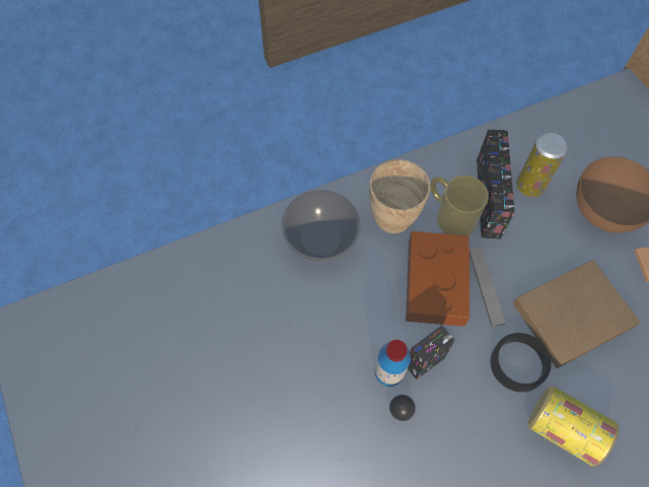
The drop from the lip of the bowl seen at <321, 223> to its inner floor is 2.0 inches.
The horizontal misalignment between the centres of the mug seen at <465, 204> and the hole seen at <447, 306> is 7.4 inches.
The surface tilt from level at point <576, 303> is 0°.
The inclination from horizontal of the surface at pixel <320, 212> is 45°.
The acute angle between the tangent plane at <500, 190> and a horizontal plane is 0°.
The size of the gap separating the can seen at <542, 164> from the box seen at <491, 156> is 1.4 inches.
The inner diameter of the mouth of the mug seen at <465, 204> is 2.7 inches.
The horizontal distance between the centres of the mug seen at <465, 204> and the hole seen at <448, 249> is 3.3 inches.
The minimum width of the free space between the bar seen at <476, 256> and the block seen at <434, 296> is 0.3 inches.
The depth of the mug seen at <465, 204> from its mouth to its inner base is 3.3 inches.
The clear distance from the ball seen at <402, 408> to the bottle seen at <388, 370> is 0.8 inches.
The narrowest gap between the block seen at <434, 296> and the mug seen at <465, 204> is 0.6 inches.
